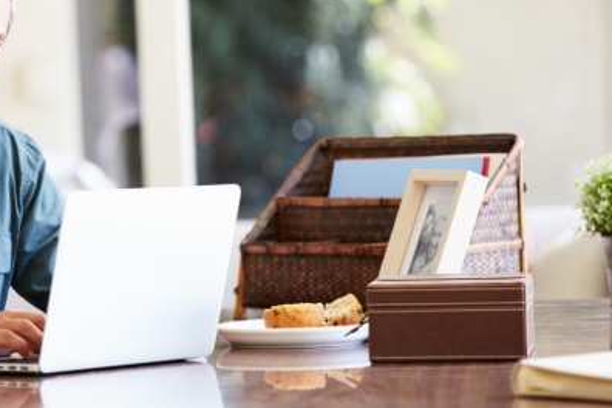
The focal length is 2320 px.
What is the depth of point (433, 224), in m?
3.24
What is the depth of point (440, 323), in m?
2.88
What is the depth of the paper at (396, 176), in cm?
352.3
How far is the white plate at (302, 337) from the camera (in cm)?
309.6
